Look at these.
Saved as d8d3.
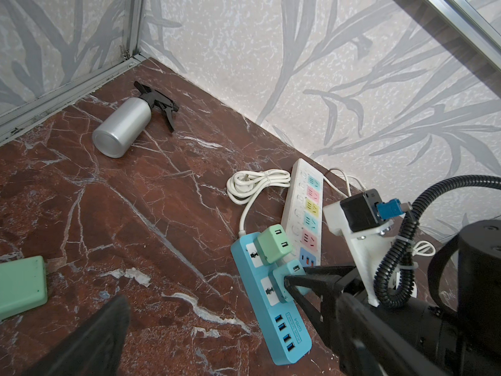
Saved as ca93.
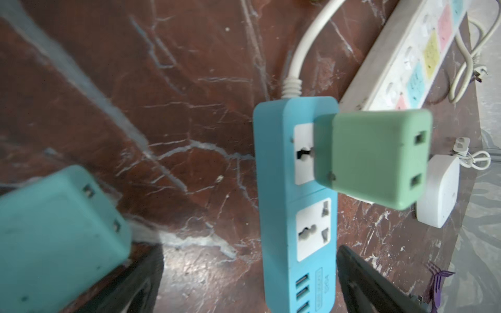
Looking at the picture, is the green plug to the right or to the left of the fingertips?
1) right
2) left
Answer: 1)
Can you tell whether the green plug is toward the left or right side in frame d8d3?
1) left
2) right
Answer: 1)
